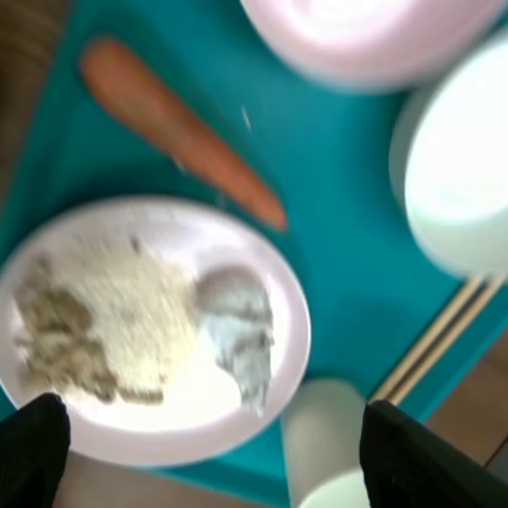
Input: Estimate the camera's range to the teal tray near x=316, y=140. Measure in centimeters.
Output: About 24.4 centimetres.
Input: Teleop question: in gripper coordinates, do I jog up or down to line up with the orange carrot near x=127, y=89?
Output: It's up.
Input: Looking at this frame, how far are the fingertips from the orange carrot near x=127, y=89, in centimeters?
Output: About 15.4 centimetres from the orange carrot near x=127, y=89.
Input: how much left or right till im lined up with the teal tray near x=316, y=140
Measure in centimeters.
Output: 5.4 centimetres to the right, more or less.
